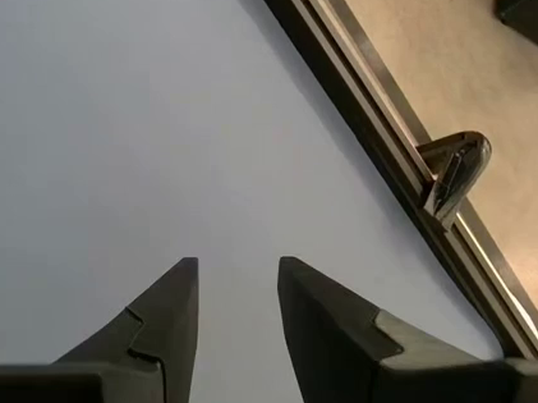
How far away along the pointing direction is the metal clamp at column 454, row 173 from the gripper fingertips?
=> 171 mm
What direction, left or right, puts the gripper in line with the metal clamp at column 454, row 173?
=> right
